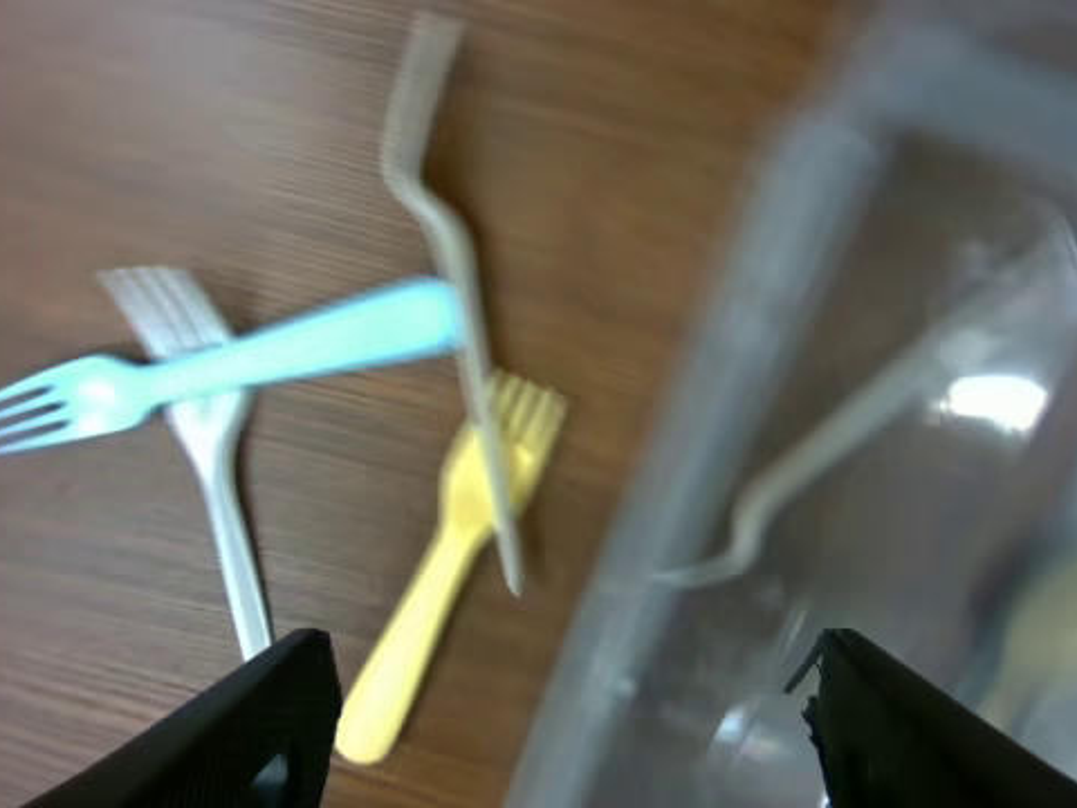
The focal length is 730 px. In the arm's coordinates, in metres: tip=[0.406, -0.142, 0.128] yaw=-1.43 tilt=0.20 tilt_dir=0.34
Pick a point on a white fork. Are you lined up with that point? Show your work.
White fork: at (164, 304)
Going straight down, the gripper lands at: (597, 401)
Offset right in the picture: about -0.134 m
Offset up in the picture: about 0.028 m
Picture right, in the arm's axes = (cos(yaw), sin(yaw)) = (cos(-1.43), sin(-1.43)) = (0.140, -0.990)
Picture up, in the arm's axes = (-sin(yaw), cos(yaw)) = (0.990, 0.140)
Move = offset right * picture right + offset up * picture up = -0.134 * (0.140, -0.990) + 0.028 * (0.990, 0.140) = (0.009, 0.137) m
Goal = tip + move = (0.406, -0.142) + (0.009, 0.137) = (0.415, -0.005) m
Length of the move = sqrt(0.009^2 + 0.137^2) = 0.137 m
Lined up (within 0.02 m)? 0.137 >= 0.02, so no
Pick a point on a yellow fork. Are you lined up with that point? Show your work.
Yellow fork: at (528, 405)
Going straight down, the gripper lands at: (597, 401)
Offset right in the picture: about -0.021 m
Offset up in the picture: about -0.002 m
Picture right, in the arm's axes = (cos(yaw), sin(yaw)) = (cos(-1.43), sin(-1.43)) = (0.140, -0.990)
Picture up, in the arm's axes = (-sin(yaw), cos(yaw)) = (0.990, 0.140)
Move = offset right * picture right + offset up * picture up = -0.021 * (0.140, -0.990) + (-0.002) * (0.990, 0.140) = (-0.005, 0.021) m
Goal = tip + move = (0.406, -0.142) + (-0.005, 0.021) = (0.401, -0.121) m
Length of the move = sqrt((-0.005)^2 + 0.021^2) = 0.022 m
Lined up (within 0.02 m)? 0.022 >= 0.02, so no
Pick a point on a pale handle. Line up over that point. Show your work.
Pale handle: at (389, 681)
Going straight down, the gripper lands at: (597, 401)
Offset right in the picture: about -0.070 m
Offset up in the picture: about -0.102 m
Picture right, in the arm's axes = (cos(yaw), sin(yaw)) = (cos(-1.43), sin(-1.43)) = (0.140, -0.990)
Picture up, in the arm's axes = (-sin(yaw), cos(yaw)) = (0.990, 0.140)
Move = offset right * picture right + offset up * picture up = -0.070 * (0.140, -0.990) + (-0.102) * (0.990, 0.140) = (-0.111, 0.055) m
Goal = tip + move = (0.406, -0.142) + (-0.111, 0.055) = (0.295, -0.087) m
Length of the move = sqrt((-0.111)^2 + 0.055^2) = 0.124 m
Lined up before moving (within 0.02 m)? 0.124 >= 0.02, so no
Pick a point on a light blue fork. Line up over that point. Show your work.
Light blue fork: at (90, 396)
Going straight down, the gripper lands at: (597, 401)
Offset right in the picture: about -0.164 m
Offset up in the picture: about -0.002 m
Picture right, in the arm's axes = (cos(yaw), sin(yaw)) = (cos(-1.43), sin(-1.43)) = (0.140, -0.990)
Picture up, in the arm's axes = (-sin(yaw), cos(yaw)) = (0.990, 0.140)
Move = offset right * picture right + offset up * picture up = -0.164 * (0.140, -0.990) + (-0.002) * (0.990, 0.140) = (-0.025, 0.162) m
Goal = tip + move = (0.406, -0.142) + (-0.025, 0.162) = (0.381, 0.020) m
Length of the move = sqrt((-0.025)^2 + 0.162^2) = 0.164 m
Lined up before moving (within 0.02 m)? 0.164 >= 0.02, so no
